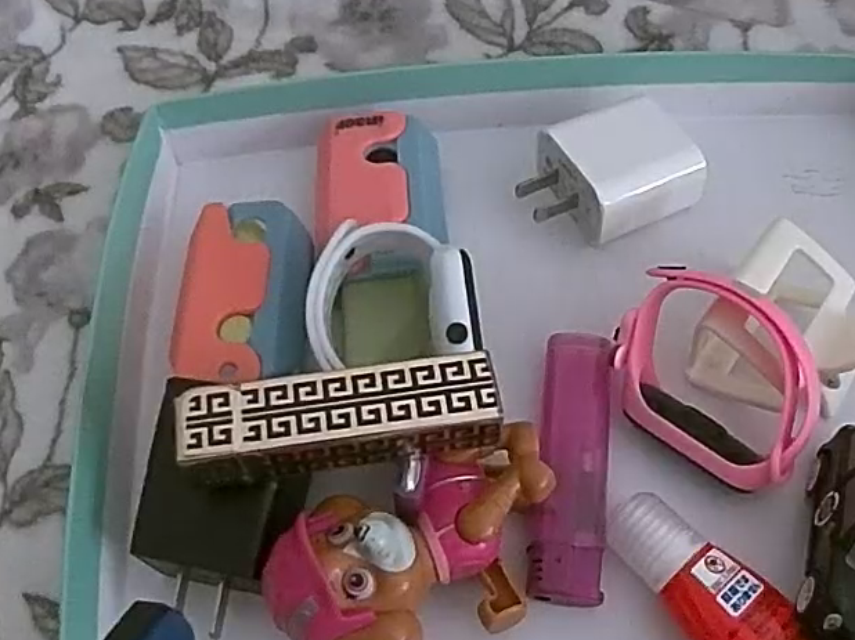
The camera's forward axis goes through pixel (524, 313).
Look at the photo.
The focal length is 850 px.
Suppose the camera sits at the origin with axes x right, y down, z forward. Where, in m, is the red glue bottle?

0.048, 0.064, 0.200

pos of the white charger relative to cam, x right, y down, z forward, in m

0.025, -0.053, 0.264

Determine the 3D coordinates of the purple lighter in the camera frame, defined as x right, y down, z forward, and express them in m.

0.010, 0.033, 0.229

